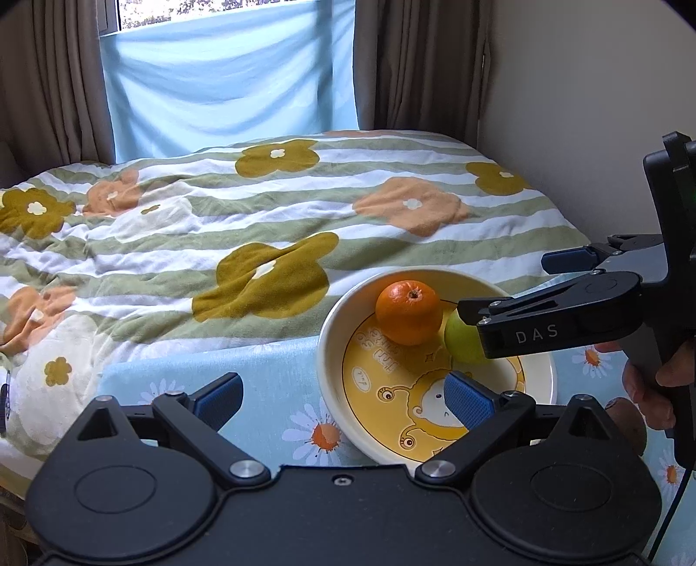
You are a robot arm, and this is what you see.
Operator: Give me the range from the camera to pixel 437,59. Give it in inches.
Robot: 40.9 in
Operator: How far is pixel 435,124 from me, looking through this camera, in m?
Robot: 1.260 m
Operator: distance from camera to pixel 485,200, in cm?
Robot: 80.6 cm
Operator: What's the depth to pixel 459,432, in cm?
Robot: 22.3 cm
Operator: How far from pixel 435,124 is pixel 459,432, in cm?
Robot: 140.9 cm
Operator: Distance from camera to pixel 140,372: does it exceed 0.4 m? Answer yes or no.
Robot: no
